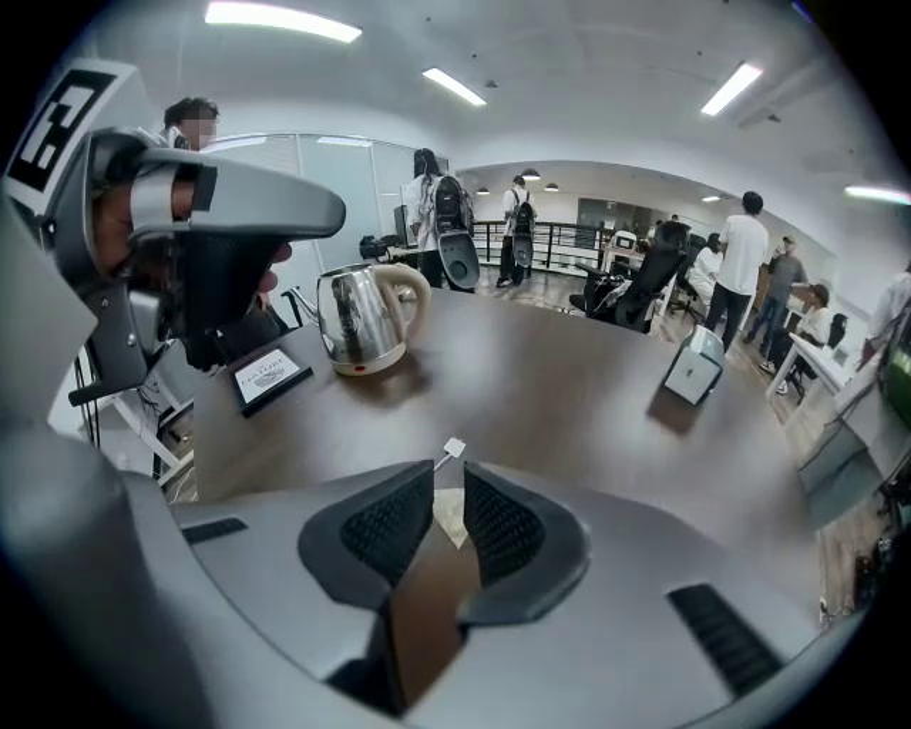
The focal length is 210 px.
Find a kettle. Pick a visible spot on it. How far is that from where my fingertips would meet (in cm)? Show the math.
Where the fingertips would meet: at (437, 460), depth: about 10.7 cm
Kettle: at (365, 331), depth: about 34.8 cm
Forward = object depth - fingertip depth = 34.8 - 10.7 = 24.1 cm
Right of the fingertips: about -13.9 cm
Down from the fingertips: about -10.1 cm
Distance = sqrt(forward^2 + right^2 + down^2) = sqrt(24.1^2 + (-13.9)^2 + (-10.1)^2) = 29.6 cm
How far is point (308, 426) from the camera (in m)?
0.28
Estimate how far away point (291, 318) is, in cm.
221.5
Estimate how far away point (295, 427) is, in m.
0.28
